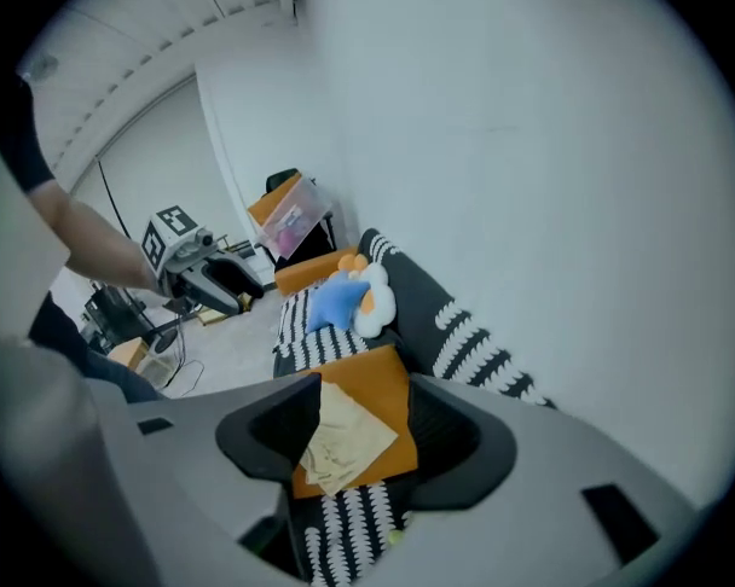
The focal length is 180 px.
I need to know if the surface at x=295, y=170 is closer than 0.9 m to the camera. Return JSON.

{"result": false}

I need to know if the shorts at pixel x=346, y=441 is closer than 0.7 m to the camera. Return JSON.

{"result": true}

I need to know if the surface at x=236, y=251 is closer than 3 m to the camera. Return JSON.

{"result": true}

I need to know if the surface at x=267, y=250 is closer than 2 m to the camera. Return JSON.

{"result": true}

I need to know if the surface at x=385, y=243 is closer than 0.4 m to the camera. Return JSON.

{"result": false}

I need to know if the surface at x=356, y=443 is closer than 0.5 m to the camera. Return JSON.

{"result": true}

